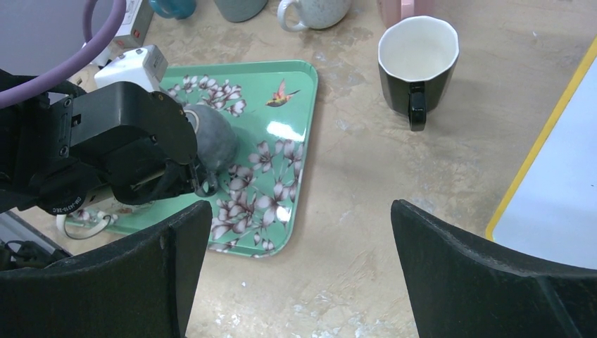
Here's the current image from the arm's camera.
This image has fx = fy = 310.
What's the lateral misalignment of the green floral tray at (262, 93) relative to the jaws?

0.067 metres left

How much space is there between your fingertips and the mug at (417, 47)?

about 0.275 metres

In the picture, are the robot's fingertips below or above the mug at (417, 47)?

below

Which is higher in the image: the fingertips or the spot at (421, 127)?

the spot at (421, 127)

